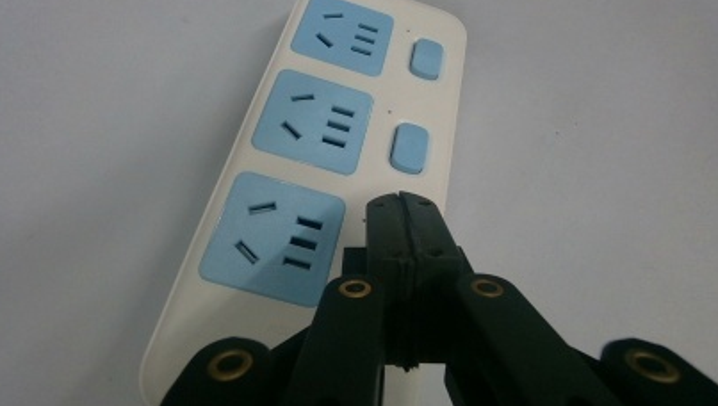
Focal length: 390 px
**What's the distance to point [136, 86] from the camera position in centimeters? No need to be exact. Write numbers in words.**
fifteen centimetres

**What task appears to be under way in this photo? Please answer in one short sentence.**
The gripper appears to be reaching towards a power strip, possibly to press one of its switches.

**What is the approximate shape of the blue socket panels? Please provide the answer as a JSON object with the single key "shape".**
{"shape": "rounded square"}

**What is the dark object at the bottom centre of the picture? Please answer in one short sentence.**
It is a black gripper with its jaws closed together.

